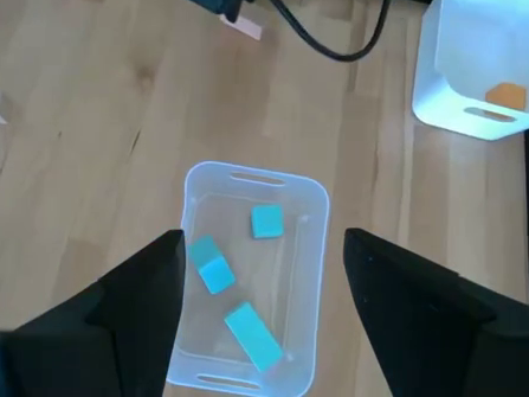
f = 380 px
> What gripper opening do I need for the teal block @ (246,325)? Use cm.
2.8 cm
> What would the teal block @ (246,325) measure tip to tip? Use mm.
61 mm
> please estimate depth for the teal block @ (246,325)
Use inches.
14.6 in
